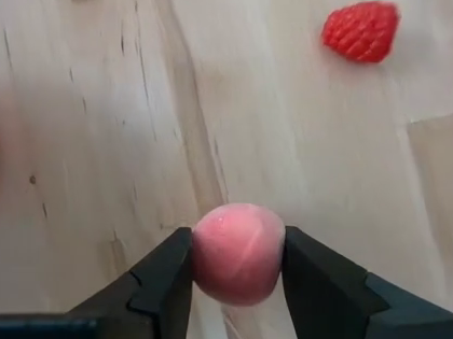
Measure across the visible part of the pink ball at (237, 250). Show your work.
Real size ≈ 2.8 cm
Edge pixels: (234, 305), (240, 204)
Size in pixels = √((240 - 234)² + (305 - 204)²) = 101 px
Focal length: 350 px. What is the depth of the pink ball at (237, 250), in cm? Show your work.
Distance from the camera = focal length × real size / size in pixels = 350 × 2.8 / 101 = 9.7 cm
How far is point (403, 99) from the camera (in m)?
0.147
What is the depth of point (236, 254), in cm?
9.1
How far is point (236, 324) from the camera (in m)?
0.132
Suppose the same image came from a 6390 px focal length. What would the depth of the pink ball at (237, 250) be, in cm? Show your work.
Distance from the camera = focal length × real size / size in pixels = 6390 × 2.8 / 101 = 177.1 cm
